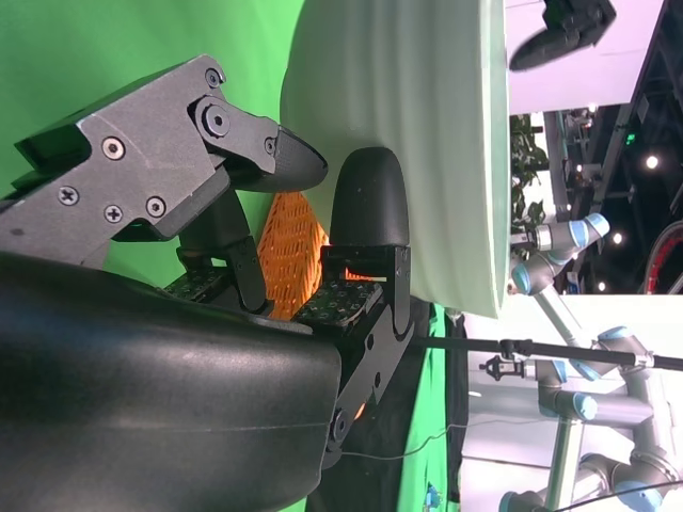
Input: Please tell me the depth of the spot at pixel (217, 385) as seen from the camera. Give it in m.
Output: The spot at pixel (217, 385) sits about 0.067 m away.
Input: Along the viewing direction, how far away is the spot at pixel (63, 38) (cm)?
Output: I'd estimate 22.8 cm.
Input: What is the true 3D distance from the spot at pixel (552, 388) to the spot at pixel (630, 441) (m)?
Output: Estimated: 0.392 m.
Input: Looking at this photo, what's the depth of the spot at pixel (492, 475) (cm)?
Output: Looks like 164.8 cm.
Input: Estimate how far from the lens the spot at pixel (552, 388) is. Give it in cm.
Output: That's 134.8 cm.
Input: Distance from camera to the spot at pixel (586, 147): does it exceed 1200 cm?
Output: No
